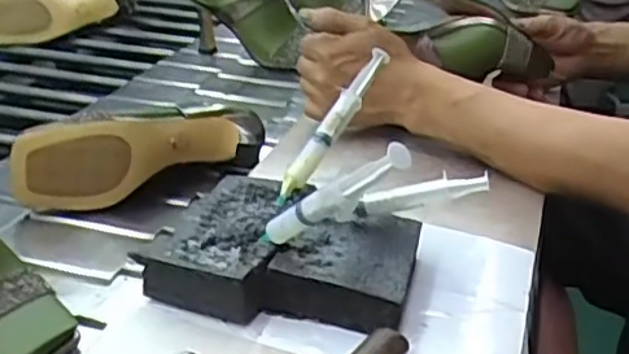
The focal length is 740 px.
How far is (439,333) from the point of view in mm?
461

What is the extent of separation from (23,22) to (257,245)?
806mm

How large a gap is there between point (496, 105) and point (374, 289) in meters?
0.242

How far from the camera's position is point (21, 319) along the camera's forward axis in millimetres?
546

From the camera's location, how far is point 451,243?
1.817ft

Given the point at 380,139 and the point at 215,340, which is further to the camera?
the point at 380,139

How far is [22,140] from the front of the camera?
2.212 ft

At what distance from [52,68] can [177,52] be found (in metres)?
0.174

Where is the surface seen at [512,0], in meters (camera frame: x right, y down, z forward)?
(0.321, -0.285, 1.177)

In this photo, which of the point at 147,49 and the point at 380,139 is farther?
the point at 147,49

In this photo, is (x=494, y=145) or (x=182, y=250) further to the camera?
(x=494, y=145)

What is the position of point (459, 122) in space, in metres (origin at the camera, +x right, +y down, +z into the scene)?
(0.127, -0.047, 0.639)

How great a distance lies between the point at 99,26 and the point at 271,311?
0.875 meters

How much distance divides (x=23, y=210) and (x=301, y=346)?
0.366m

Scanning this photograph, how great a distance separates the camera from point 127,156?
69.1cm

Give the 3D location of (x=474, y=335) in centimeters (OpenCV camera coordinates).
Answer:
(10.0, 10.0, 46.0)

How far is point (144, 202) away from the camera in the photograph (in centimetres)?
72.3

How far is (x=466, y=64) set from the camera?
0.781 m

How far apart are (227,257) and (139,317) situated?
0.066 metres

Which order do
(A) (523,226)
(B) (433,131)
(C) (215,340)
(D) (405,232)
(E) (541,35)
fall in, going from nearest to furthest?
(C) (215,340)
(D) (405,232)
(A) (523,226)
(B) (433,131)
(E) (541,35)

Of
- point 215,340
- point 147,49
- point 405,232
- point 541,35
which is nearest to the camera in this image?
point 215,340

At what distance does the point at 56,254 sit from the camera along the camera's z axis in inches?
27.32

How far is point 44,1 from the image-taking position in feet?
3.793
